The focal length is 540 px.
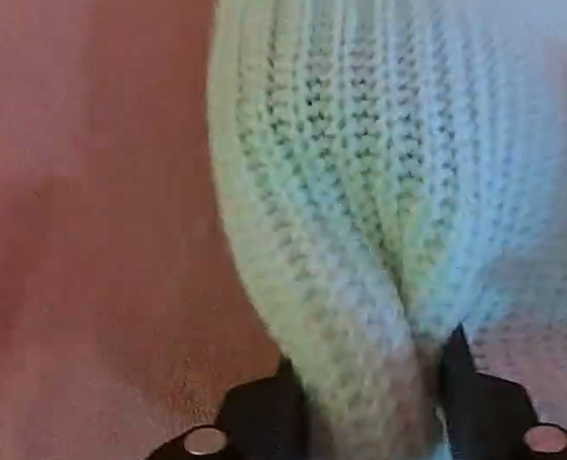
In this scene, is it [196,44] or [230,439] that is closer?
[230,439]

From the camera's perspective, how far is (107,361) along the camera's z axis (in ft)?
0.532

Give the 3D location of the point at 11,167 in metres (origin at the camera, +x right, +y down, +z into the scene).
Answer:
(-0.091, -0.019, 0.163)

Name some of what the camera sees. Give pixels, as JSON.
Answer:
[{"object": "white knit sweater", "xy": [464, 121]}]

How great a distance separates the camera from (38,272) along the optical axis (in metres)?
0.161

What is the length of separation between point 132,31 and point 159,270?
0.088 m

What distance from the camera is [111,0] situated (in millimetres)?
186

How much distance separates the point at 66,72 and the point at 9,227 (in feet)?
0.188

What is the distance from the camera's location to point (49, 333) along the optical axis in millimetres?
158

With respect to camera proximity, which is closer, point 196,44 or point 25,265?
point 25,265

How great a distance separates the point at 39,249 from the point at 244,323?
7.2cm

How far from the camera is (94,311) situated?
0.164 m

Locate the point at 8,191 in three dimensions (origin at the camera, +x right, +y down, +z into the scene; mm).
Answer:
(-92, -11, 162)

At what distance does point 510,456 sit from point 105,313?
0.425 ft

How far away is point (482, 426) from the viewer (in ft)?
0.270

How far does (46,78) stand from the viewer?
172 millimetres

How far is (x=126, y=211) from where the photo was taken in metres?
0.174
